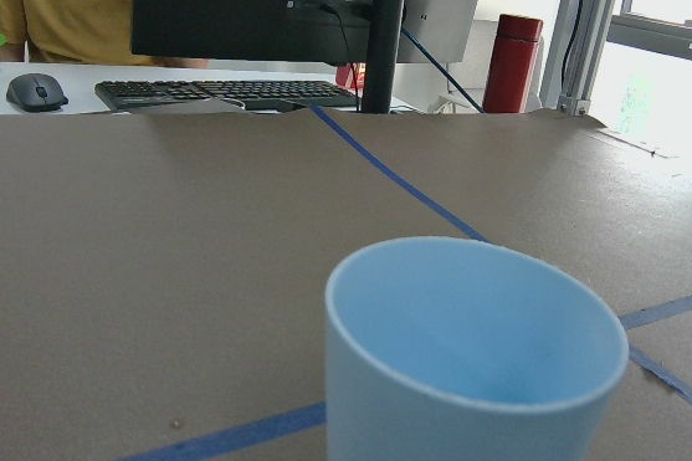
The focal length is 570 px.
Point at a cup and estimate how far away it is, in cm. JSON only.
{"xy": [473, 357], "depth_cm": 19.6}
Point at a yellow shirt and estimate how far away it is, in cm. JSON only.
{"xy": [65, 3], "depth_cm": 114.9}
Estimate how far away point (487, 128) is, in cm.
68.3
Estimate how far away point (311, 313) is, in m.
0.281
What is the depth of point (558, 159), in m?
0.603
